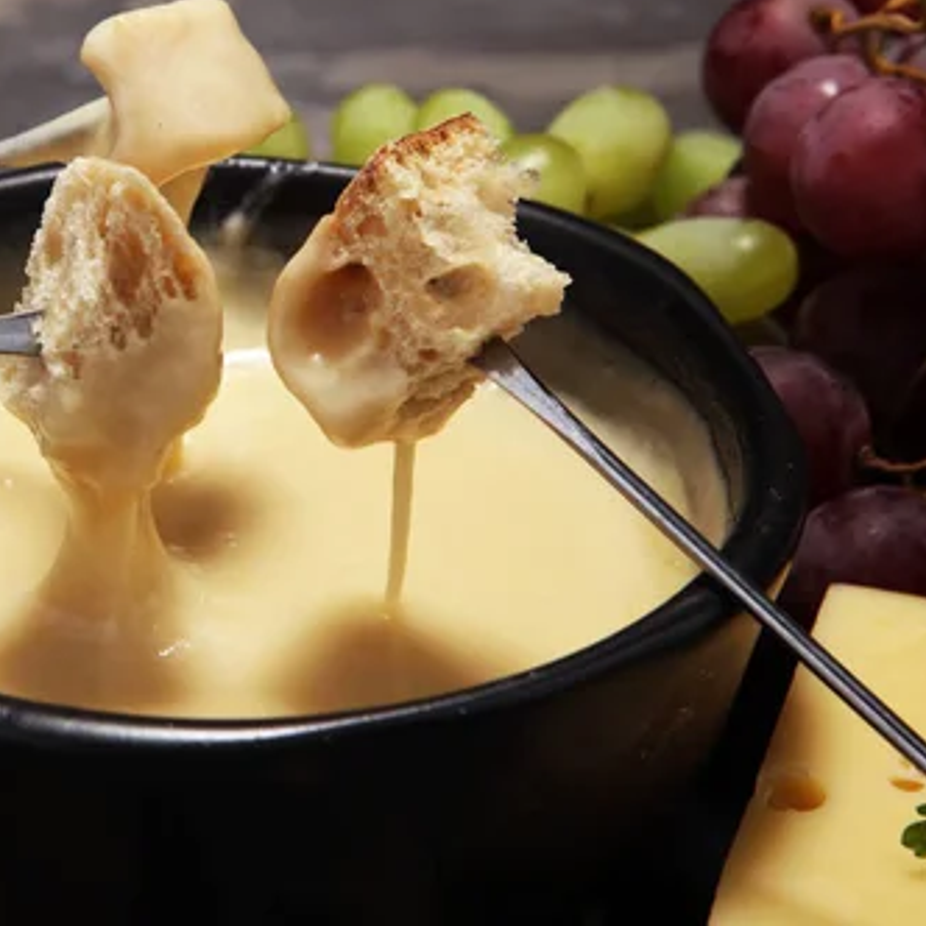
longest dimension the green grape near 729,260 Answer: about 1 inch
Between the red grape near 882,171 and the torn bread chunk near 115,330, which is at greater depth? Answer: the red grape
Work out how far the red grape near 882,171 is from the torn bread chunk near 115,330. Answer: about 5 inches
